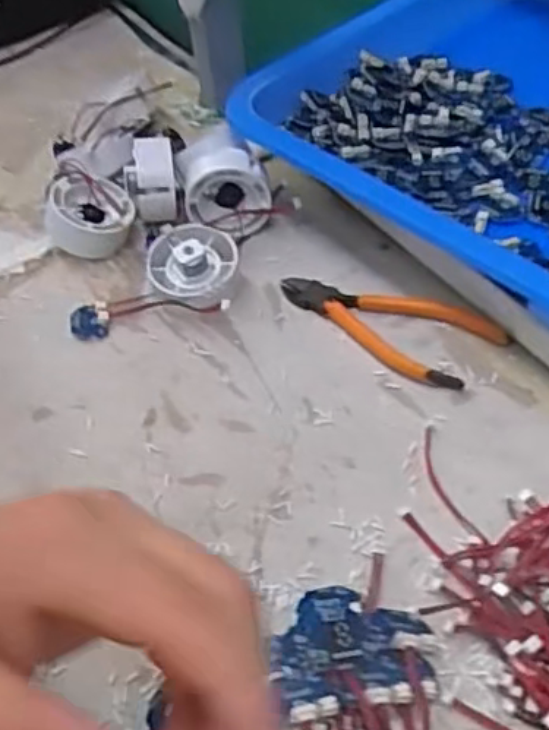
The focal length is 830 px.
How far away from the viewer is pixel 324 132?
54.1 centimetres

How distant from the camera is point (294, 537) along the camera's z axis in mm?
394

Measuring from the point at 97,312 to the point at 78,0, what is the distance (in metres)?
0.46

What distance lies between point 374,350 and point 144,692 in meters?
0.22

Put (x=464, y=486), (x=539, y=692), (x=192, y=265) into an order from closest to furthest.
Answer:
(x=539, y=692)
(x=464, y=486)
(x=192, y=265)

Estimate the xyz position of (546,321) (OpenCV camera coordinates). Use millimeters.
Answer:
(141, -23, 428)

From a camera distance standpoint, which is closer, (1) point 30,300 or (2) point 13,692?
(2) point 13,692

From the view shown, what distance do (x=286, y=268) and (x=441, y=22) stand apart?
0.810 feet

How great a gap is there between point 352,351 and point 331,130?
160mm

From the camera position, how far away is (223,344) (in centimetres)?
48.8

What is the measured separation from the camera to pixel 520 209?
1.568ft

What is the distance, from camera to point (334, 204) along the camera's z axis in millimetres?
556

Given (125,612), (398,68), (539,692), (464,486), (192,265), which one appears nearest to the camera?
(125,612)

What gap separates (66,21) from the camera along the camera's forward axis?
0.81 m

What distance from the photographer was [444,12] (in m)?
0.62

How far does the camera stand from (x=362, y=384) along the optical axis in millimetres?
454

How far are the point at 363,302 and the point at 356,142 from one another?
0.372 feet

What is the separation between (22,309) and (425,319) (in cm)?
25.2

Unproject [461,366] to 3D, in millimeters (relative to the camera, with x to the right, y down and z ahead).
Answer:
(102, 1, 450)

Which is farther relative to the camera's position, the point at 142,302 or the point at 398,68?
the point at 398,68

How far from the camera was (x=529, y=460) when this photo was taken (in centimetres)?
40.2

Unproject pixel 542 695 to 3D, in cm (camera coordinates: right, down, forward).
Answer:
(10.4, 12.8, 32.2)

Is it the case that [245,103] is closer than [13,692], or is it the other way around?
[13,692]
